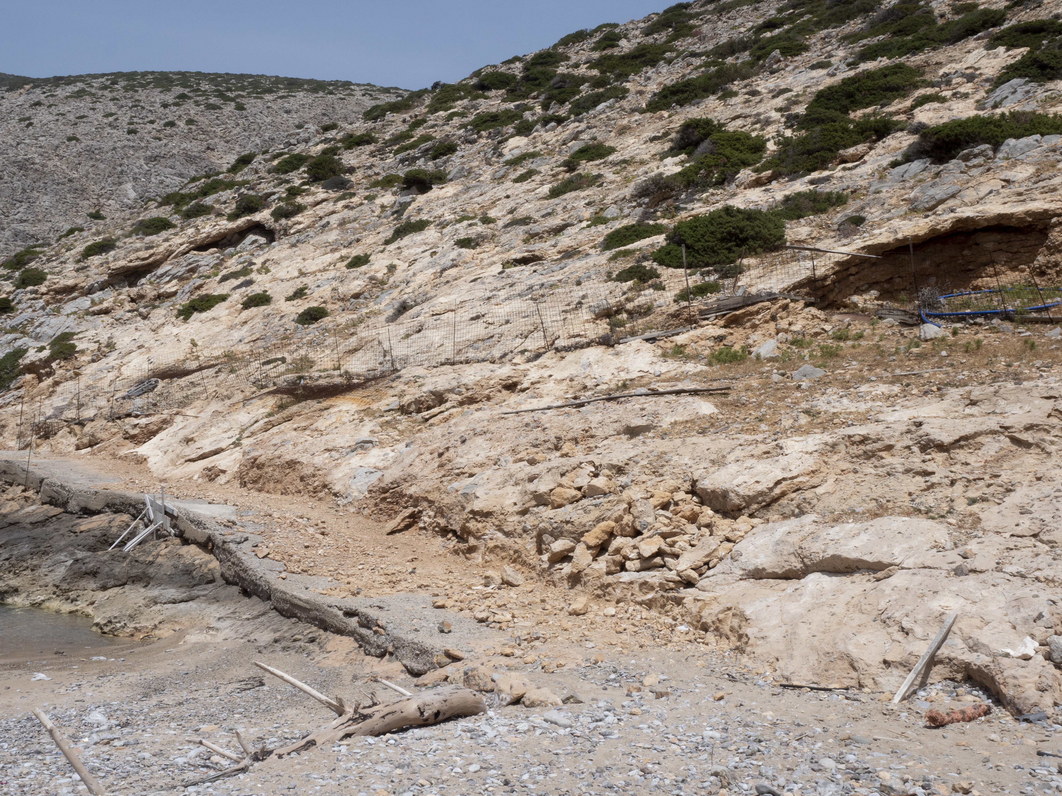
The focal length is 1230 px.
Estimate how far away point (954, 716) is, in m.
6.550
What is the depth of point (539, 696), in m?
6.792
